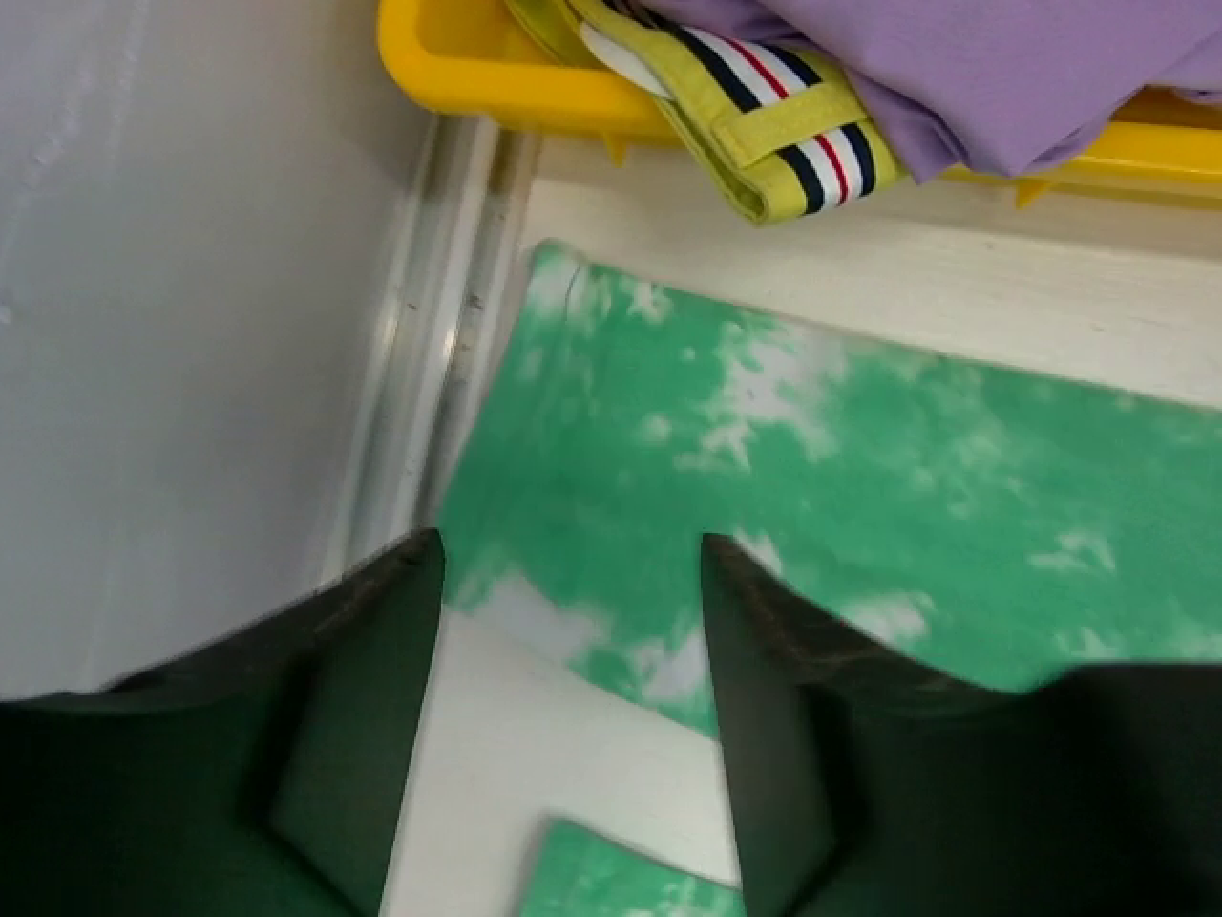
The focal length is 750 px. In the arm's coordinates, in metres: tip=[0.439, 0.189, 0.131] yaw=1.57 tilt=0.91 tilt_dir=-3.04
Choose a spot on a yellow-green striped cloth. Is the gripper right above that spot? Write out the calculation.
Yellow-green striped cloth: at (764, 125)
Going straight down, the gripper lands at: (625, 519)
Error right in the picture ~ 0.040 m
Error up in the picture ~ 0.093 m
Picture right, in the arm's axes = (cos(yaw), sin(yaw)) = (cos(1.57), sin(1.57)) = (0.001, 1.000)
Picture up, in the arm's axes = (-sin(yaw), cos(yaw)) = (-1.000, 0.001)
Move = error right * picture right + error up * picture up = 0.040 * (0.001, 1.000) + 0.093 * (-1.000, 0.001) = (-0.093, 0.040) m
Target = tip + move = (0.439, 0.189) + (-0.093, 0.040) = (0.346, 0.229) m
Distance to move = sqrt((-0.093)**2 + 0.040**2) = 0.101 m
Lined up (within 0.02 m)? 0.101 >= 0.02, so no
